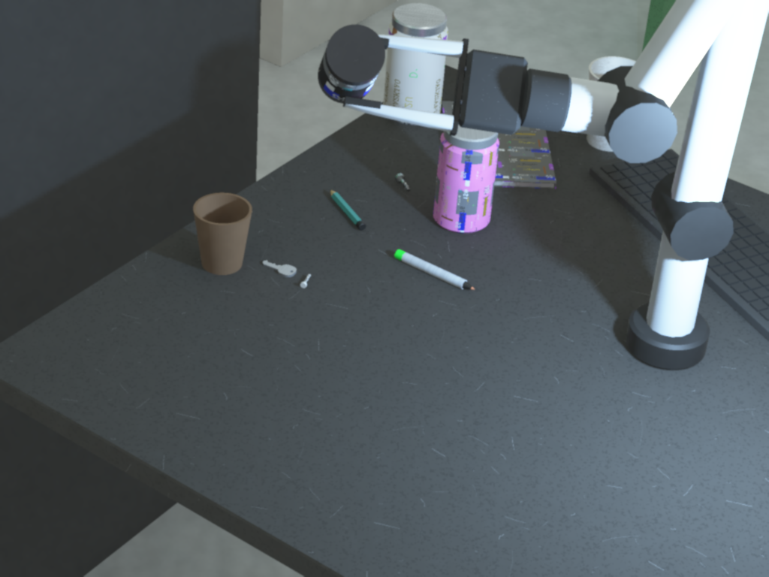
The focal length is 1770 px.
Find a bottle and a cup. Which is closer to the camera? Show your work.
Bottle: at (351, 62), depth: about 167.6 cm
Cup: at (222, 231), depth: about 203.8 cm
Depths: 167.6 < 203.8
Answer: bottle
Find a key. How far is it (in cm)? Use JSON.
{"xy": [282, 269], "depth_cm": 209.7}
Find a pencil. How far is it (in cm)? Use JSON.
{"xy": [348, 210], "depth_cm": 219.7}
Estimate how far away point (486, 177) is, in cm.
214.4
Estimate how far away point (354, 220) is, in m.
2.184
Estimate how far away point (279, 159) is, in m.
4.059
